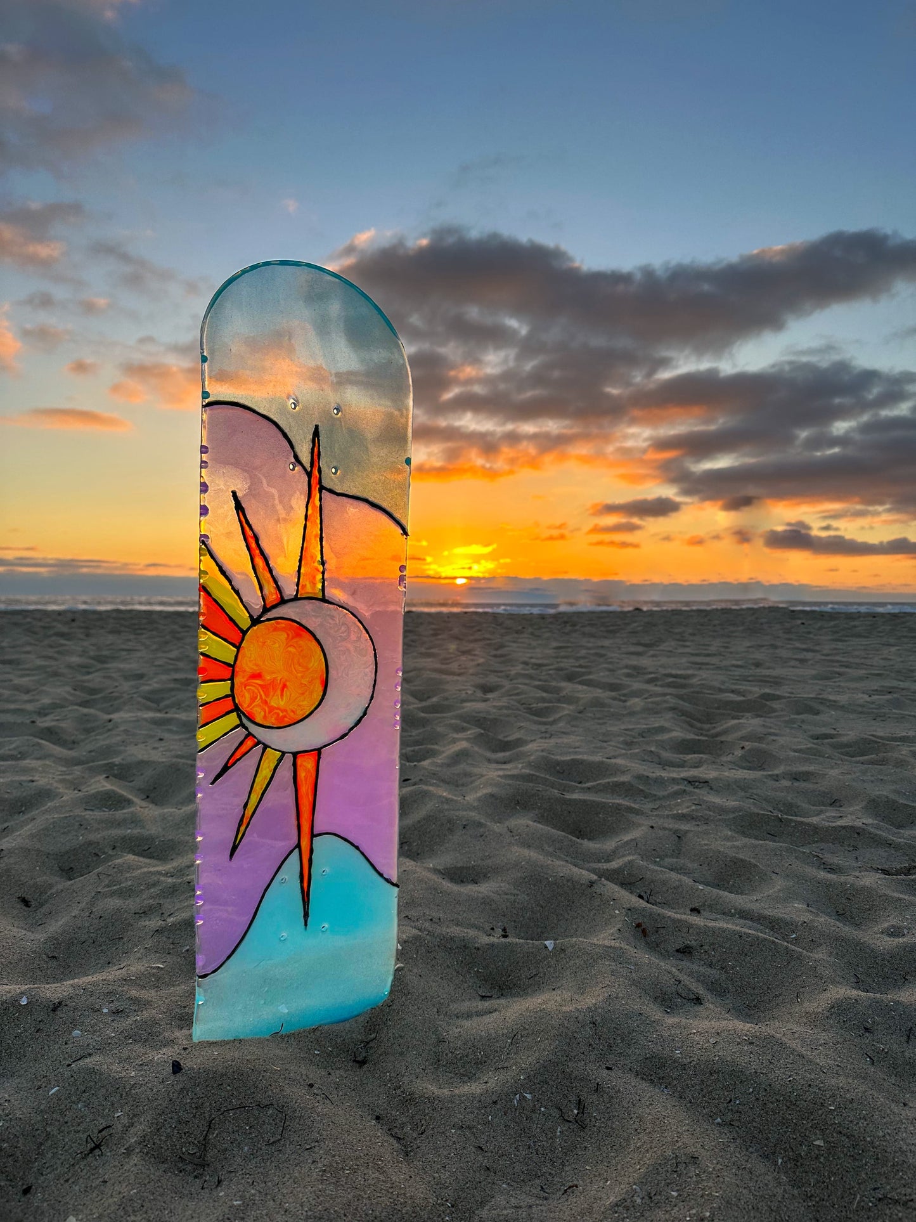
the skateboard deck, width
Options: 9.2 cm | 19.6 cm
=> 19.6 cm
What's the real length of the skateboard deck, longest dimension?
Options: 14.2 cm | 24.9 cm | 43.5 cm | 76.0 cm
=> 76.0 cm
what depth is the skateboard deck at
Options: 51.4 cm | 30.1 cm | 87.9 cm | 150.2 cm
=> 87.9 cm
